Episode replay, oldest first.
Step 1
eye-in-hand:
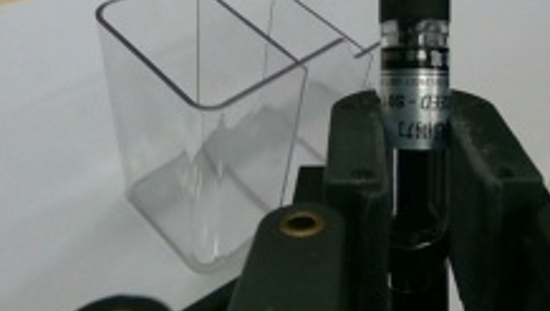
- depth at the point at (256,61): 8.4 in
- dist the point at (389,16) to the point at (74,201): 7.9 in
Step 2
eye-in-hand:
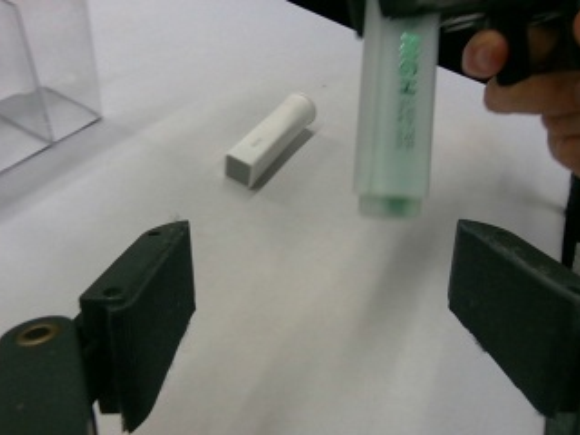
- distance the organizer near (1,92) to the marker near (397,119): 7.5 in
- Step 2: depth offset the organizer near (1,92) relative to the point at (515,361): 4.4 in
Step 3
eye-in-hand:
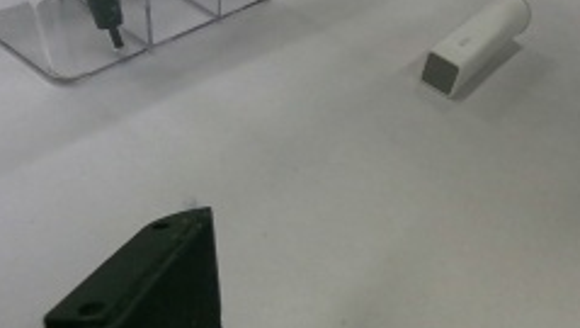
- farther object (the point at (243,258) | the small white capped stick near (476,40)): The small white capped stick near (476,40)
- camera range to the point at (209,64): 9.8 in
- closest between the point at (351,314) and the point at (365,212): The point at (351,314)
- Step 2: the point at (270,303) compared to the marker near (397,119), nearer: The marker near (397,119)
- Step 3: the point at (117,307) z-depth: 2.7 in
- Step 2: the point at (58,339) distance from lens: 2.4 in
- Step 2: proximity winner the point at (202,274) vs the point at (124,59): The point at (202,274)
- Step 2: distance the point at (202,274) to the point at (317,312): 2.4 in
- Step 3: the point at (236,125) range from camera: 8.8 in
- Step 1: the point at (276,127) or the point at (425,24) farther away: The point at (276,127)
